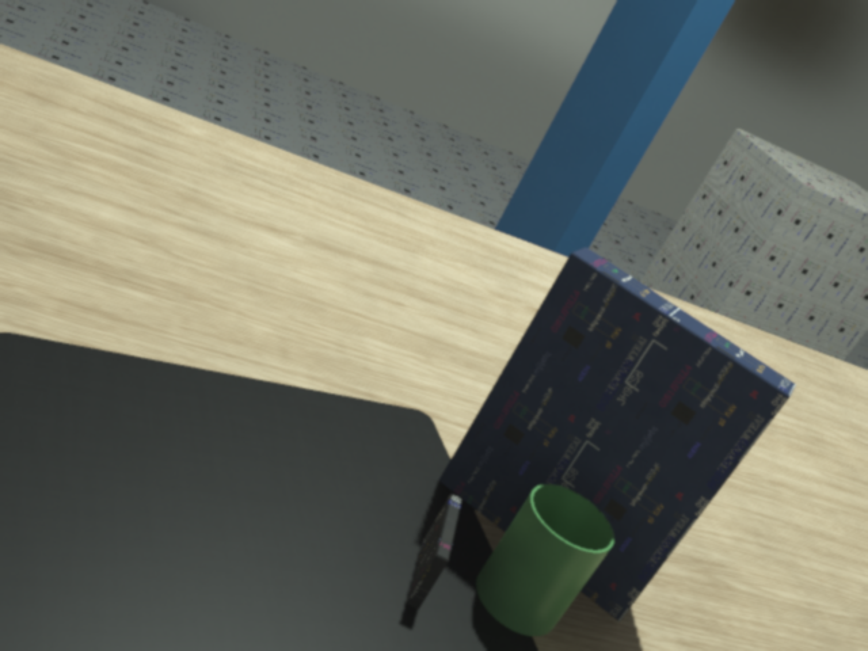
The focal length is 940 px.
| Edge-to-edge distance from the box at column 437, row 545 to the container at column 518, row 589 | 2.8 cm |
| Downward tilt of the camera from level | 25 degrees |
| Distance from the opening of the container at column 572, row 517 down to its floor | 5.7 cm |
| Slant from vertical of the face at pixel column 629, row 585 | 0 degrees |
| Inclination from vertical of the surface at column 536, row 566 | 0 degrees |
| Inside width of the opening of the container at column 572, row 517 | 4.8 cm |
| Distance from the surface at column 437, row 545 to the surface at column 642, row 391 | 14.1 cm |
